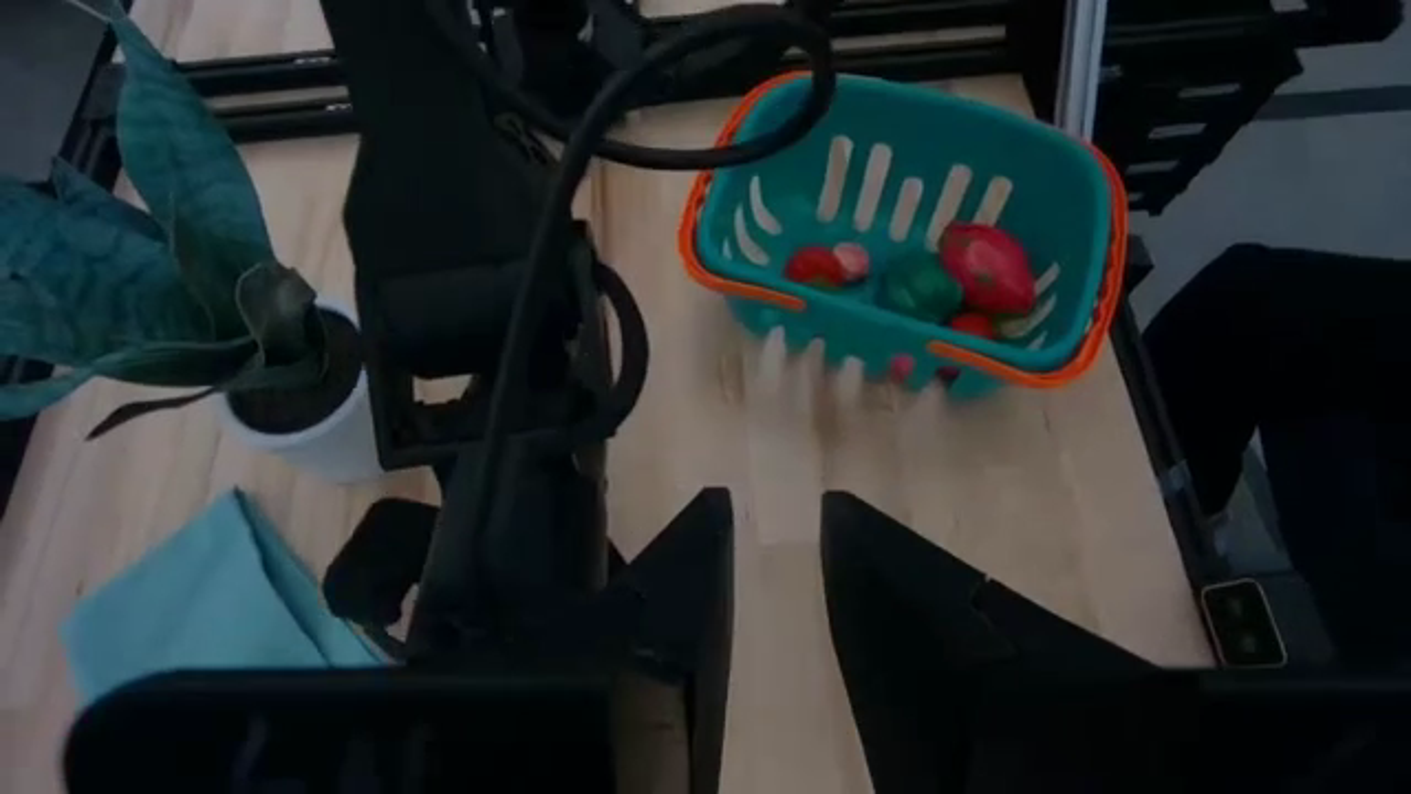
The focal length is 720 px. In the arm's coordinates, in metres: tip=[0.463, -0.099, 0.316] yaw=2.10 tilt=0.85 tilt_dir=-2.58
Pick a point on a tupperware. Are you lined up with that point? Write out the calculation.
Tupperware: pixel (1068, 250)
Where the gripper would land if lowered vertically: (752, 719)
Gap right in the image ~ 0.193 m
Gap up in the image ~ 0.249 m
Image right, in the arm's axes = (cos(yaw), sin(yaw)) = (cos(2.10), sin(2.10)) = (-0.505, 0.863)
Image up, in the arm's axes = (-sin(yaw), cos(yaw)) = (-0.863, -0.505)
Move = gap right * image right + gap up * image up = 0.193 * (-0.505, 0.863) + 0.249 * (-0.863, -0.505) = (-0.312, 0.041) m
Target = tip + move = (0.463, -0.099) + (-0.312, 0.041) = (0.151, -0.058) m
Distance to move = sqrt((-0.312)**2 + 0.041**2) = 0.315 m
Lined up (within 0.02 m)? 0.315 >= 0.02, so no
